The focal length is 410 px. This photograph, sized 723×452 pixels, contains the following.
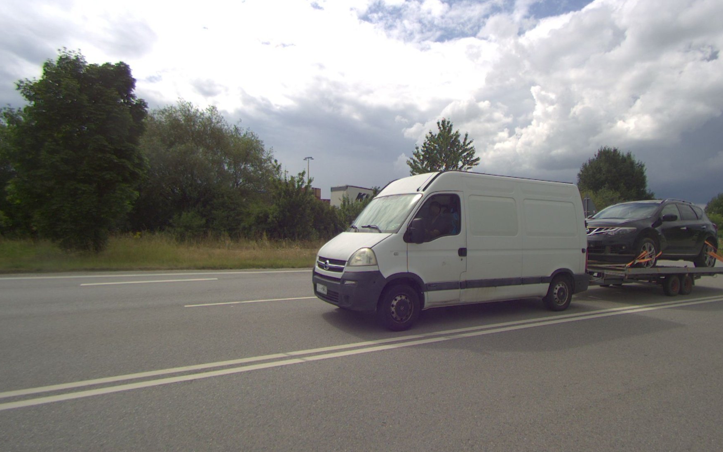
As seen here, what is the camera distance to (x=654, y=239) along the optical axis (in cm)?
918

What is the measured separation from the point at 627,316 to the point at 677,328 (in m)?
0.83

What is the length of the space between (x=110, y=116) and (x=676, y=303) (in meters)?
20.3

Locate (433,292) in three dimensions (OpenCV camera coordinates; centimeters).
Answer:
(110, 97, 614)

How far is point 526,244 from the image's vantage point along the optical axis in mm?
7130

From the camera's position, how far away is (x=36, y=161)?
16.9m

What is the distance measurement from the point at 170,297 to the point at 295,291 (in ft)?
8.00

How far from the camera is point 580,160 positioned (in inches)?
2214

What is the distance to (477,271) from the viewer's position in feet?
21.7

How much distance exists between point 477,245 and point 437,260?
0.83m

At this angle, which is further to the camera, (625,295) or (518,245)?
(625,295)

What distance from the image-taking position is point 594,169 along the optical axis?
55374mm

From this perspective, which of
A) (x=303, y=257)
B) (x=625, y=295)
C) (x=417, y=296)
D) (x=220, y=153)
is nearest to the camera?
(x=417, y=296)

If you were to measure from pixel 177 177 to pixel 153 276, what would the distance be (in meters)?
19.3

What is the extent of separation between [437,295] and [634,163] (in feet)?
197

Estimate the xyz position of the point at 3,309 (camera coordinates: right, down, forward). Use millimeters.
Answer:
(-5670, 1273, 6531)

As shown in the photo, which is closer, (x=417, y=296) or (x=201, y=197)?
(x=417, y=296)

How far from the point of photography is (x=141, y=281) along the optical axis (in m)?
9.55

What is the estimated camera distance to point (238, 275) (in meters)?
10.9

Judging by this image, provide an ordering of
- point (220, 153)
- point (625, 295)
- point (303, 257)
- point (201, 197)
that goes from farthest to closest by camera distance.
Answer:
point (220, 153), point (201, 197), point (303, 257), point (625, 295)

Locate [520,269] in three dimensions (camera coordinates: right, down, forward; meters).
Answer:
(2.80, 0.74, 7.07)

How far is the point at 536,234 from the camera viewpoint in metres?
7.28
